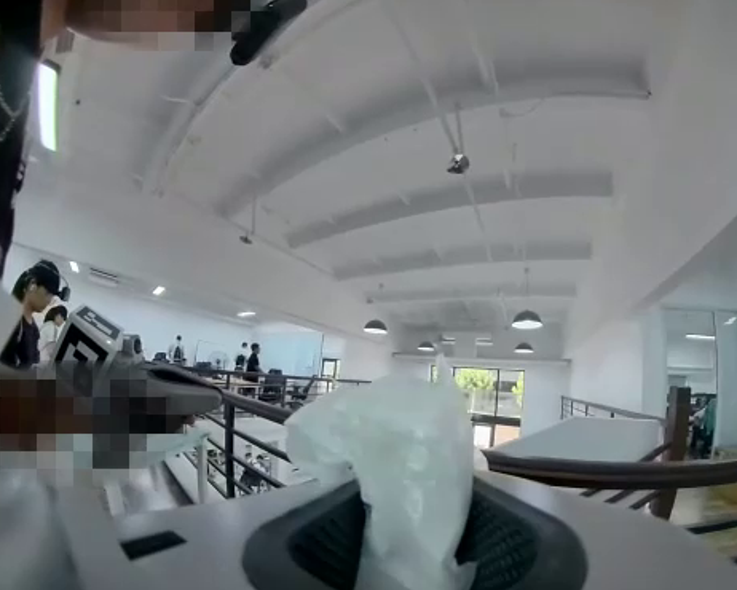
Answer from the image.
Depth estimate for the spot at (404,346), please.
About 678.3 centimetres.
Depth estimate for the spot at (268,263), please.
About 487.4 centimetres.
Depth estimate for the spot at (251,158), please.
About 288.5 centimetres.
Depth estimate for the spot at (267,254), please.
About 485.5 centimetres.
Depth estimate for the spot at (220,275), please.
About 433.0 centimetres.
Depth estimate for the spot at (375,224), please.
About 377.3 centimetres.
